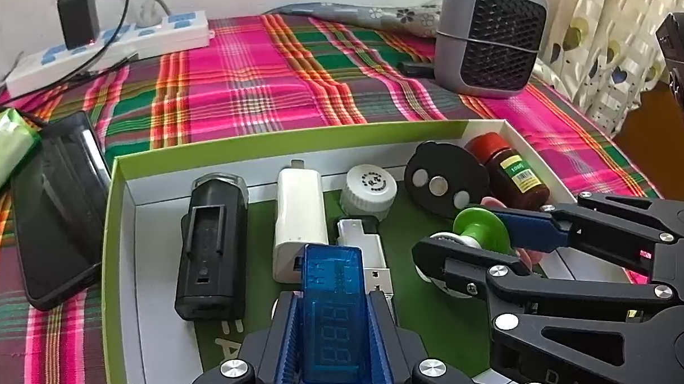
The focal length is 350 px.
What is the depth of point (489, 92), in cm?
30.6
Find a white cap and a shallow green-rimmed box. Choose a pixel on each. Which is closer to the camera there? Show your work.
White cap: at (368, 194), depth ≈ 16.9 cm
Shallow green-rimmed box: at (159, 351), depth ≈ 11.9 cm
Comparison: 11.9 < 16.9
Answer: shallow green-rimmed box
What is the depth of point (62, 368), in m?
0.111
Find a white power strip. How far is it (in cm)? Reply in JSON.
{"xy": [177, 32], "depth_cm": 31.1}
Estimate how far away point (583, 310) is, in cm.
8.3
